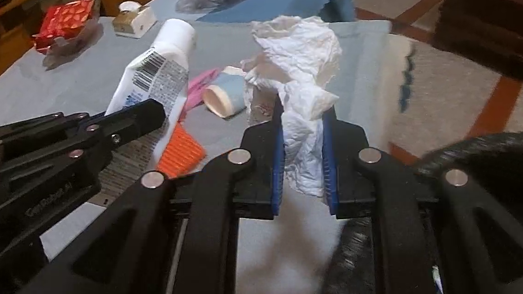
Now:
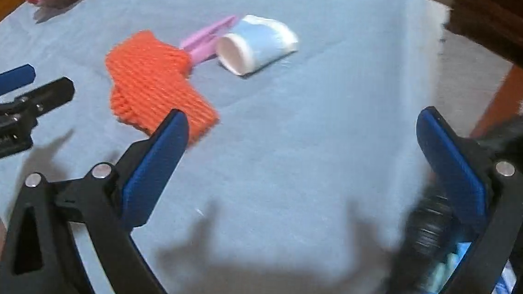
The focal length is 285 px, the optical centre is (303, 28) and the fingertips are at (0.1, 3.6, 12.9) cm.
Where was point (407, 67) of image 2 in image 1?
[358, 107]
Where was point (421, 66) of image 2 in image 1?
[374, 104]
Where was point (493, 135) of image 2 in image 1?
[428, 160]
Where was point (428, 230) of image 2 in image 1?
[356, 238]
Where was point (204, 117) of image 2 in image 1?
[194, 153]
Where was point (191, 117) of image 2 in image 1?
[184, 154]
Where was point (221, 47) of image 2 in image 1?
[206, 96]
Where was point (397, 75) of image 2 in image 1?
[352, 114]
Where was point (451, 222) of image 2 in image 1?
[374, 233]
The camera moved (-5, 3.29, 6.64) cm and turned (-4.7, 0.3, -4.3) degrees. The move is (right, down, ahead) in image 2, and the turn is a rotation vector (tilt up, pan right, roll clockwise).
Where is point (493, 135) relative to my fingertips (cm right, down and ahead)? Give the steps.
Match in image 1: (428, 160)
Lens distortion: too large to triangulate
Depth by eye ≈ 19.1 cm
Right of the camera ≈ 16.2 cm
Down from the camera ≈ 9.1 cm
From the fingertips = (right, down, depth) - fingertips = (16.2, 9.1, 19.1) - (0.1, 3.6, 12.9) = (16.1, 5.5, 6.2) cm
Between the fingers? no
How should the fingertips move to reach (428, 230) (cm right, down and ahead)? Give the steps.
Match in image 1: (356, 238)
Lens distortion: too large to triangulate
Depth by eye ≈ 13.8 cm
Right of the camera ≈ 8.2 cm
Down from the camera ≈ 13.2 cm
From the fingertips = (right, down, depth) - fingertips = (8.2, 13.2, 13.8) - (0.1, 3.6, 12.9) = (8.1, 9.6, 0.9) cm
Between the fingers? no
